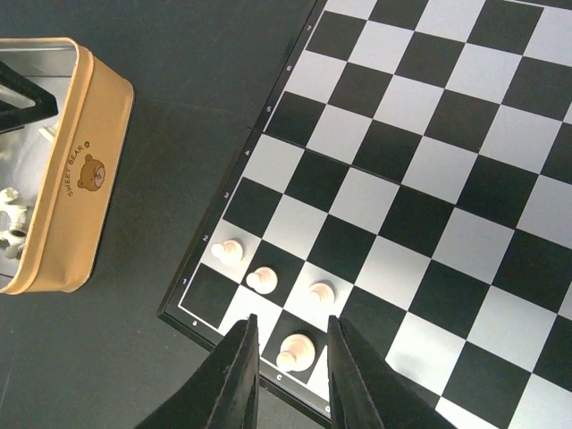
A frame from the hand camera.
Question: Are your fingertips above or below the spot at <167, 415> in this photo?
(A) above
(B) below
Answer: (A) above

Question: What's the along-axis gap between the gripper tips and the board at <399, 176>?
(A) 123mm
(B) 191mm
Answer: (A) 123mm

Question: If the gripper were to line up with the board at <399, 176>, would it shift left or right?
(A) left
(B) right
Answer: (B) right

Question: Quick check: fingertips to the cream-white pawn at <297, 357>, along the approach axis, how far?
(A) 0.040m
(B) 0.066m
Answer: (B) 0.066m

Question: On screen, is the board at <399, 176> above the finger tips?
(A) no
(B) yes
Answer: (B) yes

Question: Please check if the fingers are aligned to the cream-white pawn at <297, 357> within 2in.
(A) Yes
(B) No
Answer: (B) No

